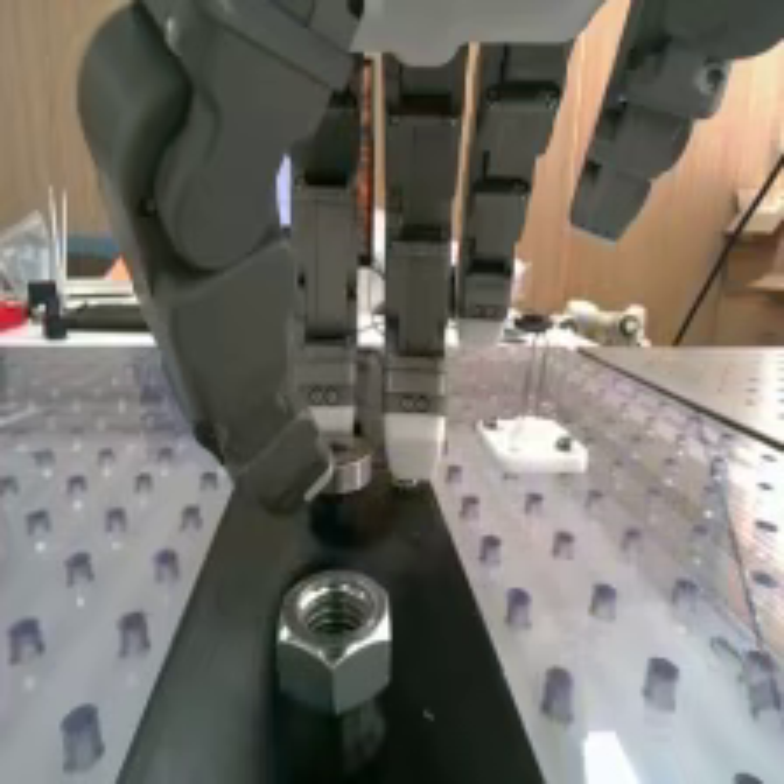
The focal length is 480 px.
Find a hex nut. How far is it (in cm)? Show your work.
Position in the image: (337, 656)
Edges: (278, 642), (390, 642)
Apparent span = 390 - 278 = 112 px
Actual span ~ 1.8 cm
Depth = focal length * actual span / apparent span = 480 * 1.8 / 112 = 7.7 cm
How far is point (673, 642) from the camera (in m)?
0.115
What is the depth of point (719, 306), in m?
2.884
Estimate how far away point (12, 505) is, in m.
0.163
